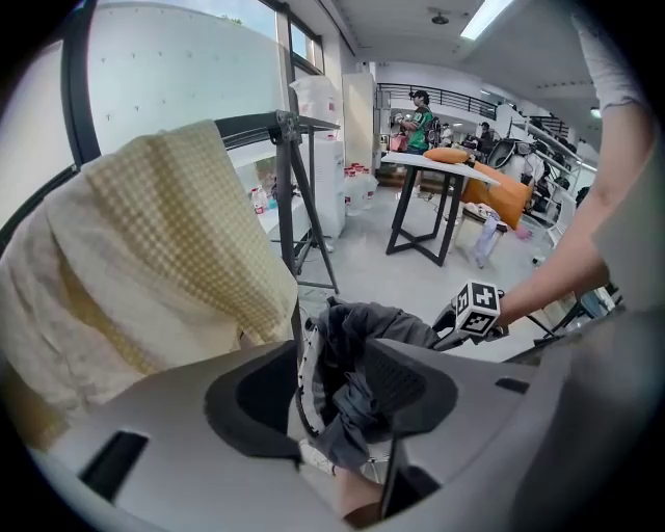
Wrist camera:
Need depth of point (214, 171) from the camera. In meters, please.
0.093 m
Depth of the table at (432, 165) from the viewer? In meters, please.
0.678 m
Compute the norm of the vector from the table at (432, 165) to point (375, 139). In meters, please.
1.982 m
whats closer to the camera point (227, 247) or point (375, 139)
Point (227, 247)
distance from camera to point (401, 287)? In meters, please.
1.027 m
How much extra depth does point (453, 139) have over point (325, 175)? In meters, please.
1.937 m
